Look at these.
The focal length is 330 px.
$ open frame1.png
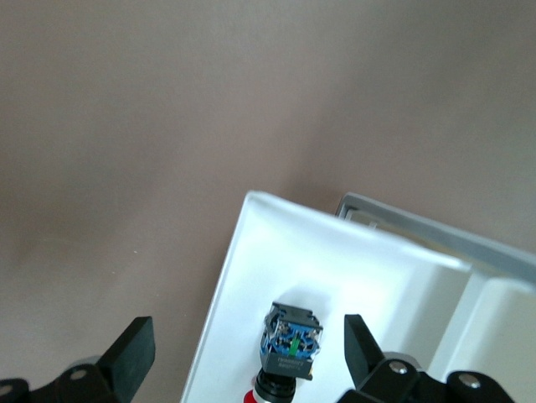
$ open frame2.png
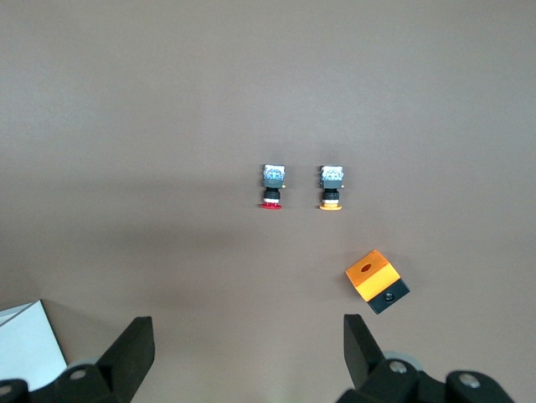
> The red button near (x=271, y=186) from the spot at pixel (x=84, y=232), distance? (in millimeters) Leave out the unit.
357
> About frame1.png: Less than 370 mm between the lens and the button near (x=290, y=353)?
yes
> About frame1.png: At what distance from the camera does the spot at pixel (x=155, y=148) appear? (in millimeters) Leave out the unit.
346
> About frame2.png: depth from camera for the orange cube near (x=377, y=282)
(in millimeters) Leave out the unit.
539
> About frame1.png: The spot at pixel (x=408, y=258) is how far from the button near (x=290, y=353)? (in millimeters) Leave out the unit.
113
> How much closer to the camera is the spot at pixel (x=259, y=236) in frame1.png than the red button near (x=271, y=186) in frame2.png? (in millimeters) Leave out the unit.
337
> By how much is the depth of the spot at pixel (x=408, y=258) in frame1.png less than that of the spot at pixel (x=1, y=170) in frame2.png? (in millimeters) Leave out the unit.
323
